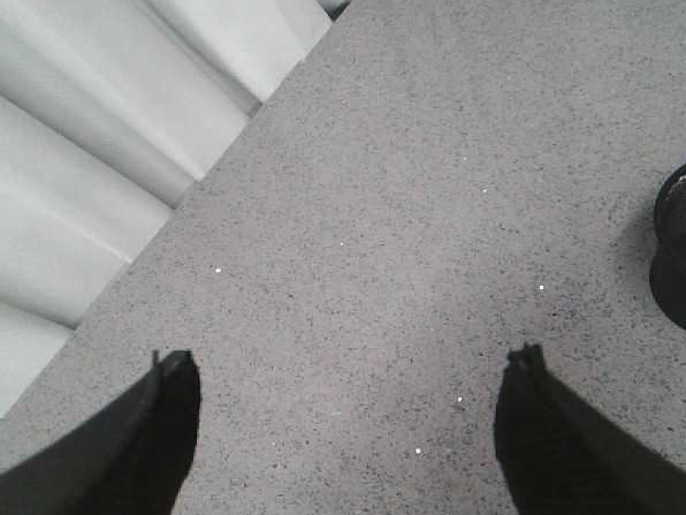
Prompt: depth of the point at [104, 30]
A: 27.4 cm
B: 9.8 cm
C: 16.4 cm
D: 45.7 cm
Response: D

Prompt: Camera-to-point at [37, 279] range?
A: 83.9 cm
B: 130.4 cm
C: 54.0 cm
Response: C

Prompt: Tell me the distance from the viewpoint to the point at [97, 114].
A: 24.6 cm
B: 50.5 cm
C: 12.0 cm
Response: B

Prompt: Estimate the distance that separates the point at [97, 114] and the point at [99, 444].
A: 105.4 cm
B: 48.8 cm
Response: B

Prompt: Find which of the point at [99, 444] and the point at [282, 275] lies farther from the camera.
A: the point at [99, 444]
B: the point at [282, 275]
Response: B

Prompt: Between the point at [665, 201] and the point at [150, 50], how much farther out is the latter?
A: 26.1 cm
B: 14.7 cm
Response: B

